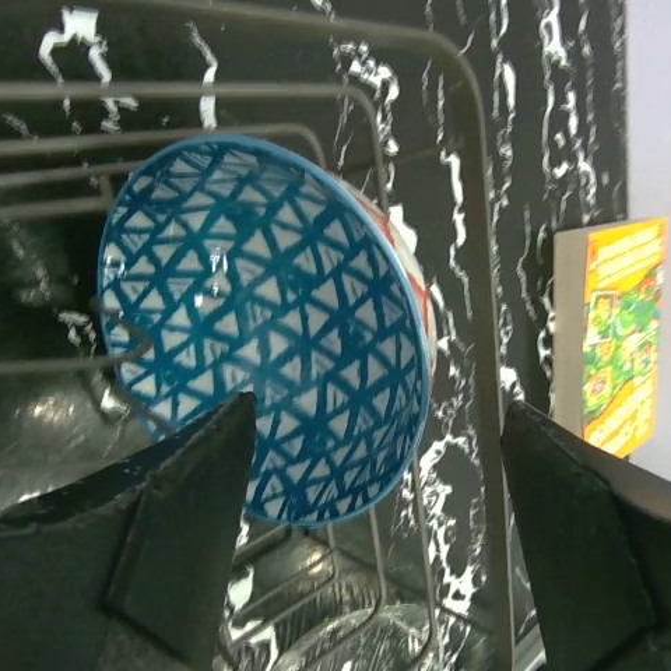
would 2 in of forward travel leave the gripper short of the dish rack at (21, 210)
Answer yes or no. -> Yes
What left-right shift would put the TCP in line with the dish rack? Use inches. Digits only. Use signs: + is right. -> -4.8
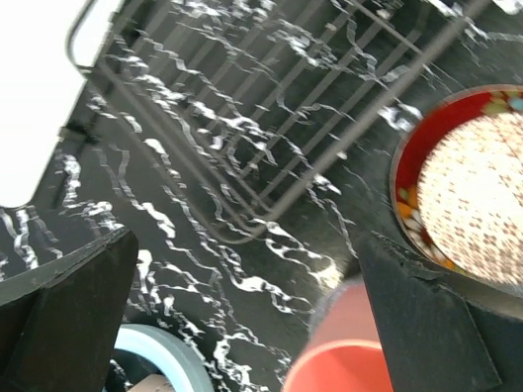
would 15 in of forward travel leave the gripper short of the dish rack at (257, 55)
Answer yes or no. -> No
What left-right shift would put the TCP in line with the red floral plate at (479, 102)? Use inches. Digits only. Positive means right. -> 7.3
